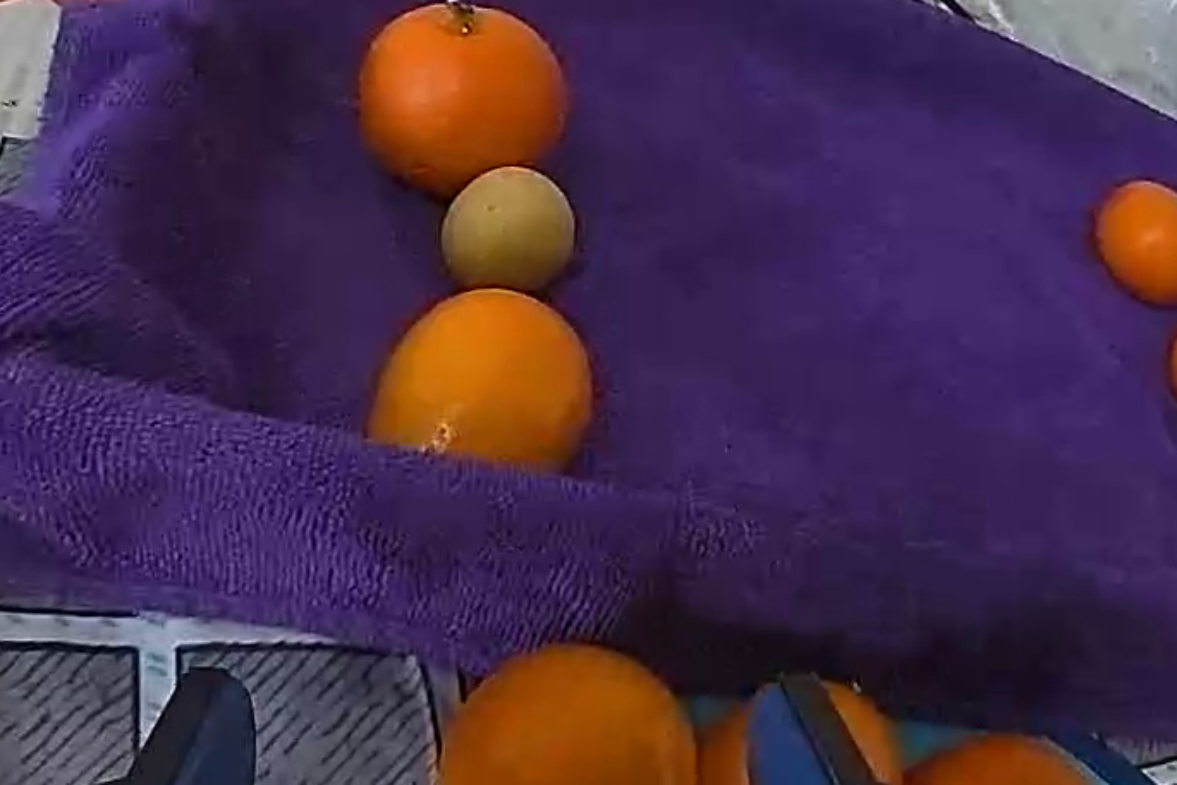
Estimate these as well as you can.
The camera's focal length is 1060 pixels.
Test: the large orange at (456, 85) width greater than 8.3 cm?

No.

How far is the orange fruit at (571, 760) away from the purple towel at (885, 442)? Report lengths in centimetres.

Approximately 11.2 cm.

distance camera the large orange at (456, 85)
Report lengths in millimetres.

Approximately 191 mm.

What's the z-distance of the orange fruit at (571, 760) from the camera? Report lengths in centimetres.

Approximately 12.5 cm.

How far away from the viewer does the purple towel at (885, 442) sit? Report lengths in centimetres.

Approximately 20.5 cm.

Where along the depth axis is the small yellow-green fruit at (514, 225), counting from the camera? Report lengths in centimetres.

Approximately 18.9 cm.

